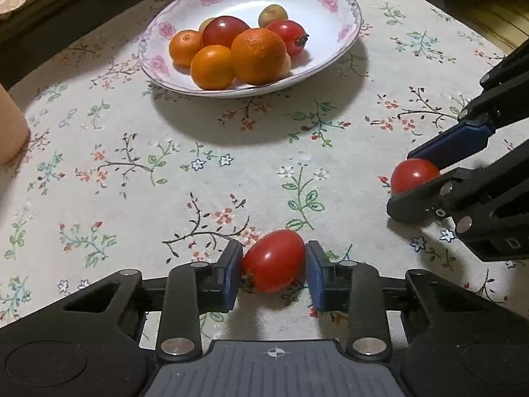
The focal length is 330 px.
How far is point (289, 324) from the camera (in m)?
0.15
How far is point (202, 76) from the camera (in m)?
0.20
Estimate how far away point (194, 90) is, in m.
0.20
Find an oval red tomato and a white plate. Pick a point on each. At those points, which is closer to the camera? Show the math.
Oval red tomato: pixel (272, 262), depth: about 14.4 cm
White plate: pixel (325, 9), depth: about 26.5 cm
Compare the depths: 14.4 < 26.5
Answer: oval red tomato
